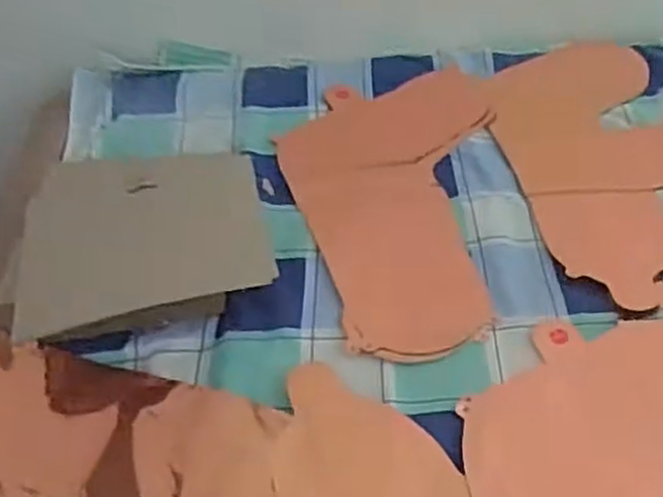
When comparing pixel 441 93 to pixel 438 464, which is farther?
pixel 441 93

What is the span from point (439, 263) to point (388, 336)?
0.098m

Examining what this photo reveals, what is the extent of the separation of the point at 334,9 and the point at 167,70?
20.7cm

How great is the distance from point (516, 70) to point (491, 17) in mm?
95

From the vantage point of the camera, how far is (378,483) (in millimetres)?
498

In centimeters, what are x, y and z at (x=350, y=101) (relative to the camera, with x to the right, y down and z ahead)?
(2.5, -16.6, 88.6)

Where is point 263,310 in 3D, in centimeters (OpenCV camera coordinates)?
(-5.4, 5.2, 63.9)

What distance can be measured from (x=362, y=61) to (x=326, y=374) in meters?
0.473

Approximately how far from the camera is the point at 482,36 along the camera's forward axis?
3.158ft

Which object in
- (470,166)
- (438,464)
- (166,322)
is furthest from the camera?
(470,166)

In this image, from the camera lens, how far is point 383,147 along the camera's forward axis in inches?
32.62

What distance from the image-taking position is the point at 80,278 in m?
0.656

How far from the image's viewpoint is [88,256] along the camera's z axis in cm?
66.6

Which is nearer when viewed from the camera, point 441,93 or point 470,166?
point 470,166

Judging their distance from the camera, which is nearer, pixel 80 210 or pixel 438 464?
pixel 438 464

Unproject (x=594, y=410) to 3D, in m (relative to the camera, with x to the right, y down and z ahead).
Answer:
(0.194, 0.120, 0.527)

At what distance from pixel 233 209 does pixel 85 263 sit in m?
0.128

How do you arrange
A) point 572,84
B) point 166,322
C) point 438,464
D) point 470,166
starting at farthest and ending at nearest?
point 572,84 > point 470,166 > point 166,322 > point 438,464

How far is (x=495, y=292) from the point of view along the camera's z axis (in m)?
0.626

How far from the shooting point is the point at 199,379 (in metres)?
0.592

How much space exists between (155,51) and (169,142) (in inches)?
5.02

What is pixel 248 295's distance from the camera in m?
0.654

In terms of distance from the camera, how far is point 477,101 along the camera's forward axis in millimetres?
866
